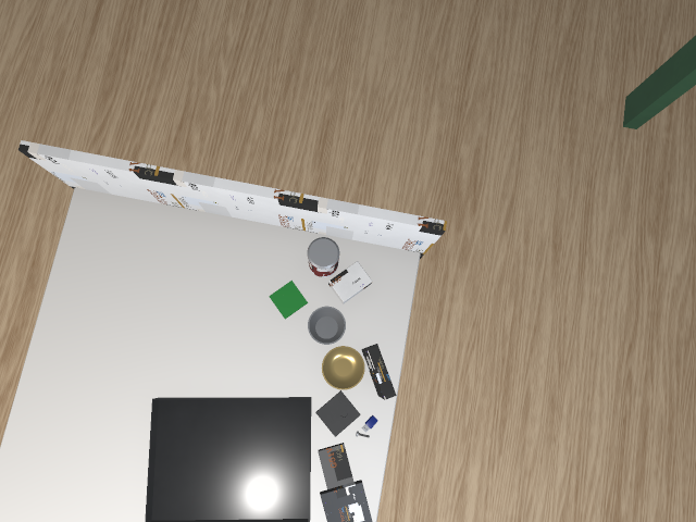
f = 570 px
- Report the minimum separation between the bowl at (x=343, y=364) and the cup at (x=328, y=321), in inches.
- 0.6 inches.
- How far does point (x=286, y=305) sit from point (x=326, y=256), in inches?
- 6.6 inches.
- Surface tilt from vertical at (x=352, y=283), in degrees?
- 90°.
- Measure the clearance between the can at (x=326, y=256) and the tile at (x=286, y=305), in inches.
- 1.8 inches.
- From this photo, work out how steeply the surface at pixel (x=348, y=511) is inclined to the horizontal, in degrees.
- 14°.
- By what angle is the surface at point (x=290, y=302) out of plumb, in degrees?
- 90°.
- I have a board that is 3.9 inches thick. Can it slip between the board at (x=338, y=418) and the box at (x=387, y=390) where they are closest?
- Nope.
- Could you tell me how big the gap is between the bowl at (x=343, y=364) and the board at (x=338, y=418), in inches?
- 0.4 inches.
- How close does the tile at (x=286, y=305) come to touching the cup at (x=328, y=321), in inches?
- 1.5 inches.
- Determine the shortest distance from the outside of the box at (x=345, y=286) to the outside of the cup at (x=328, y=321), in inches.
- 1.1 inches.
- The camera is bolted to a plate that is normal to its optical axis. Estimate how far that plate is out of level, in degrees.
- 11°.
